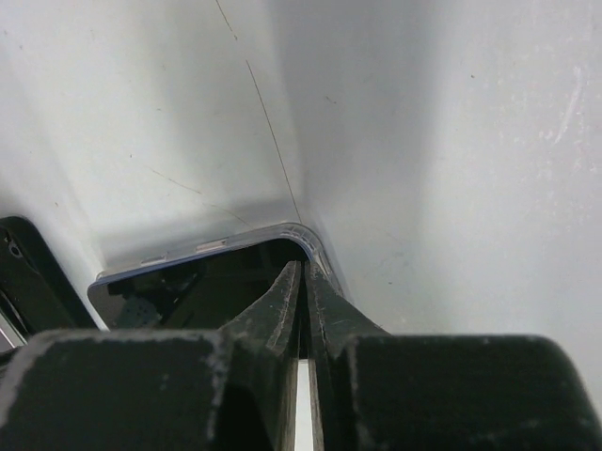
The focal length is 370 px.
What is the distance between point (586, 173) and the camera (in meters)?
0.122

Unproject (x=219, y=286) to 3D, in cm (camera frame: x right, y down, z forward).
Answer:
(-4.3, 3.4, 19.6)

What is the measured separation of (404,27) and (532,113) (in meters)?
0.051

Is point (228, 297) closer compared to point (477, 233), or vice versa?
point (477, 233)

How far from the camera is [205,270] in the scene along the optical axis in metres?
0.194

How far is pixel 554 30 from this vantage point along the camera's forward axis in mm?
110

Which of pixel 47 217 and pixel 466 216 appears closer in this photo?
pixel 466 216

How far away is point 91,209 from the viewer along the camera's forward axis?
21.8 centimetres

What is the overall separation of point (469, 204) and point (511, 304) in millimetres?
49

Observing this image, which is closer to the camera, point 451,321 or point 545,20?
point 545,20

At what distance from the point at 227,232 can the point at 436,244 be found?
101 millimetres

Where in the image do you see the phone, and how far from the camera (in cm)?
(188, 291), 20.6 cm

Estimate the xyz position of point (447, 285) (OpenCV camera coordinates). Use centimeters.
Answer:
(6.3, 2.8, 15.8)

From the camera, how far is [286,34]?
0.453ft

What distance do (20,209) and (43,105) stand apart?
8.7 centimetres

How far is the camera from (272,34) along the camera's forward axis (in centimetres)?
14.0

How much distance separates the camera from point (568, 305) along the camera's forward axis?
143 mm

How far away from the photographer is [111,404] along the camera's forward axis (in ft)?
0.099
